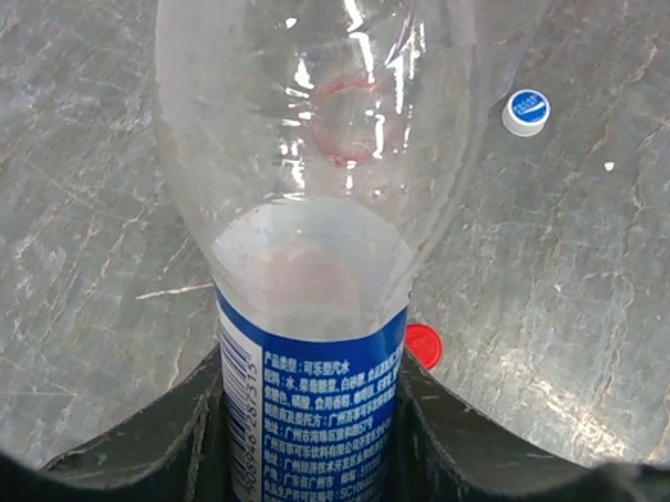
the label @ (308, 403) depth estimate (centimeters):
9.1
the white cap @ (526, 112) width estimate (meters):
0.033
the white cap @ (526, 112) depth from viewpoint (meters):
0.419
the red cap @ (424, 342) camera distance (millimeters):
387
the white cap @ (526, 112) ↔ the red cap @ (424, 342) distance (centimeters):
17.8
